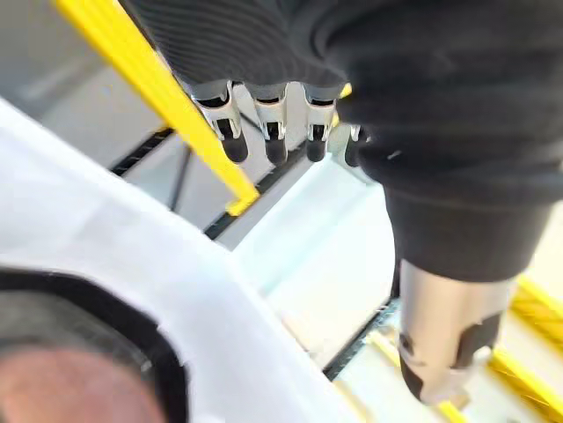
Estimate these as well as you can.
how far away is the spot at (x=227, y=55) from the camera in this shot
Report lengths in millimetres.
roughly 77 mm

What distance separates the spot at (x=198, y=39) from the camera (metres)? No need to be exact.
roughly 0.07 m

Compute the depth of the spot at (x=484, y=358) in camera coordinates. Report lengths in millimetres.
roughly 75 mm

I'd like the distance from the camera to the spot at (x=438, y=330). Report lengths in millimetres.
roughly 72 mm

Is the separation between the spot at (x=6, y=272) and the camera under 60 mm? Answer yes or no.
no

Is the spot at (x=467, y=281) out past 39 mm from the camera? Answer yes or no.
yes

